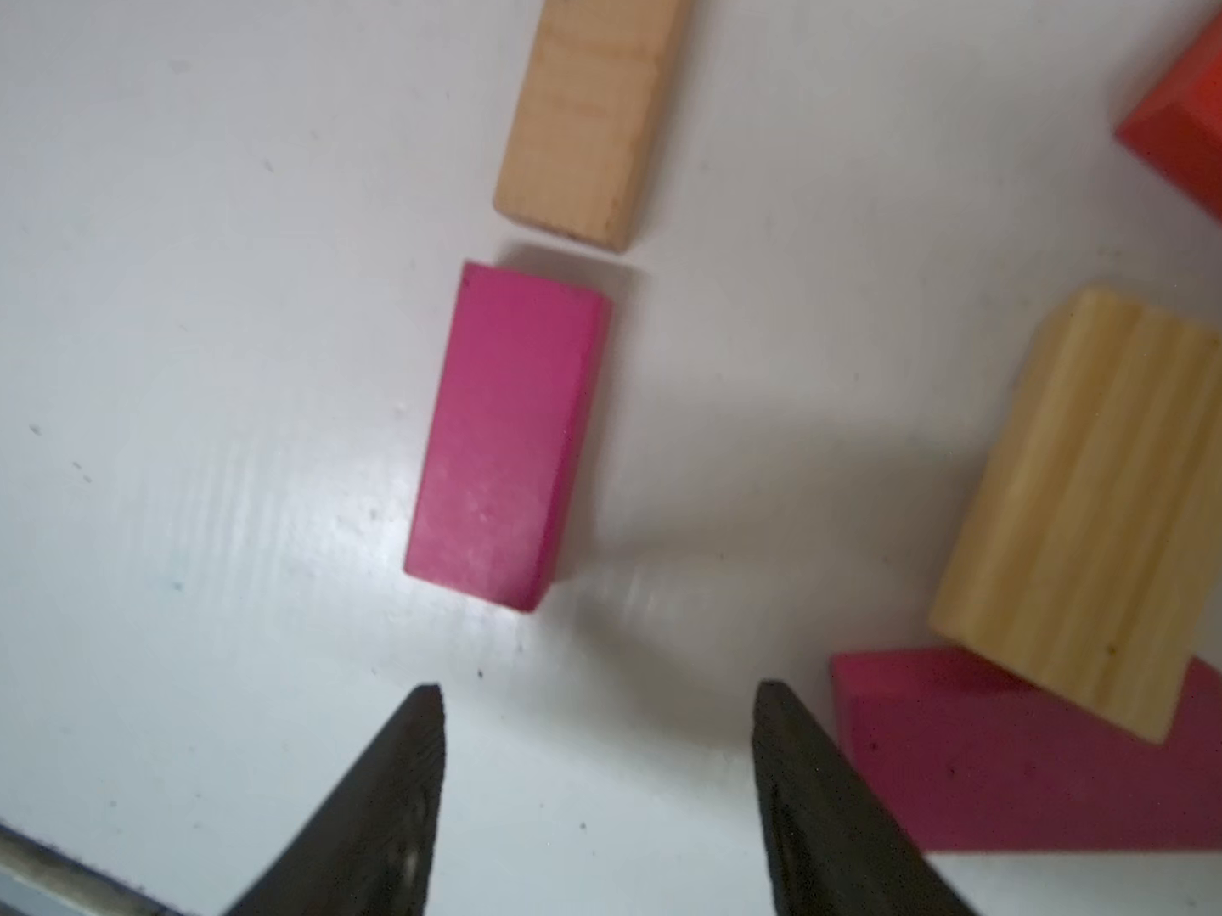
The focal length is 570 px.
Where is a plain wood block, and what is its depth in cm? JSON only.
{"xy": [603, 66], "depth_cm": 10.9}
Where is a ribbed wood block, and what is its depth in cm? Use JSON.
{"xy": [1104, 497], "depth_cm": 9.0}
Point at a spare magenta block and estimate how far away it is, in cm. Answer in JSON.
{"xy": [998, 768], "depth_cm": 9.9}
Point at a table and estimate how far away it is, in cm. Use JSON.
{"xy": [115, 338], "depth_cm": 14.1}
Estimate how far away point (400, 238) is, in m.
0.129
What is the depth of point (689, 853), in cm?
13.1
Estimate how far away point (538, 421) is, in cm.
11.4
